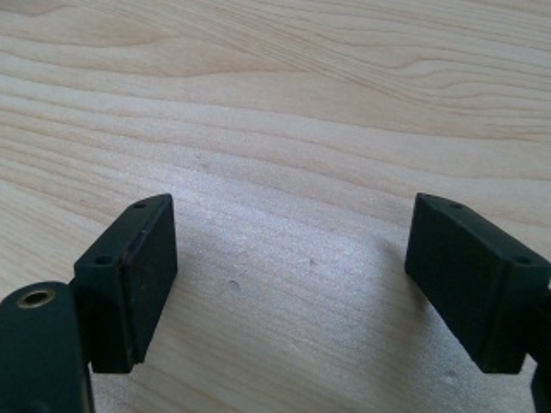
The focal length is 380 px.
Please tell me the depth of the spot at (522, 81) as seen from the camera. Tell me briefly. -> Roughly 0.143 metres from the viewpoint.
Please tell me the depth of the spot at (88, 86) as seen from the camera. Tell me briefly. -> Roughly 0.137 metres from the viewpoint.
Please tell me the depth of the spot at (159, 324) as seen from the camera. Tell me briefly. -> Roughly 0.097 metres from the viewpoint.
Please tell me the depth of the spot at (126, 319) as seen from the camera. Tell me briefly. -> Roughly 0.066 metres from the viewpoint.
Please tell me the depth of the spot at (126, 362) as seen from the camera. Tell me briefly. -> Roughly 0.067 metres from the viewpoint.
